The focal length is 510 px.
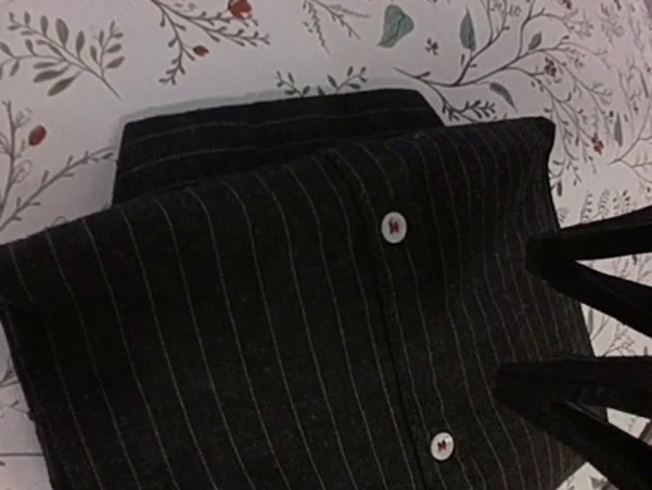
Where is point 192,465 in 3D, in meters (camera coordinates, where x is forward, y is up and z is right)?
(0.149, -0.070, -0.044)

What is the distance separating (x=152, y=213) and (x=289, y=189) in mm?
46

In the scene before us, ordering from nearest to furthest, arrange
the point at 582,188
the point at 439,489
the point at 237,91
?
the point at 439,489
the point at 237,91
the point at 582,188

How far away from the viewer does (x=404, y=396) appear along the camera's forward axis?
18.3 centimetres

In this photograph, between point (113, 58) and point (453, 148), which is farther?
point (453, 148)

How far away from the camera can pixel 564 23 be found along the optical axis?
355 millimetres

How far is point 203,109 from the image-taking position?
0.630 ft

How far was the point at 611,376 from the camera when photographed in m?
0.105

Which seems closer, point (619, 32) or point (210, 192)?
point (210, 192)

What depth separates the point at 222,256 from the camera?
154 mm

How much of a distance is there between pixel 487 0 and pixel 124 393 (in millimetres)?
313

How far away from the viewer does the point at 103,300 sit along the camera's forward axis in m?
0.139

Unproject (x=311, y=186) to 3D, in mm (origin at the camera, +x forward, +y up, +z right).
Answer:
(171, 20, -5)

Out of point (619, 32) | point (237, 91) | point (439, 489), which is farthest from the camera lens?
point (619, 32)

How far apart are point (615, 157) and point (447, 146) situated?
258 mm

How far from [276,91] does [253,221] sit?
8.1 centimetres

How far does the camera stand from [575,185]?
0.331 m

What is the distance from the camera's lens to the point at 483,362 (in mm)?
211

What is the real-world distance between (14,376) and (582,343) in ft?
0.936

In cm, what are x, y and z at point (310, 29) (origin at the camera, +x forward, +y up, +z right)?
(22.6, 10.2, -0.8)

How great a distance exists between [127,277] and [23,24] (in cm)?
11.1

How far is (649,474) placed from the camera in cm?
11.2
